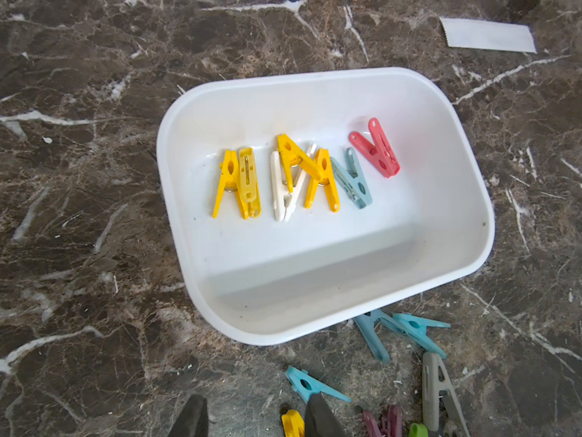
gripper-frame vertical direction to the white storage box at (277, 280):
down
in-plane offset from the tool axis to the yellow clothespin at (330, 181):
2.7 inches right and 1.1 inches up
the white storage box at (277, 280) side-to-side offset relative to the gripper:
0.7 inches right
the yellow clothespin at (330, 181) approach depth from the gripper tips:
7.5 inches
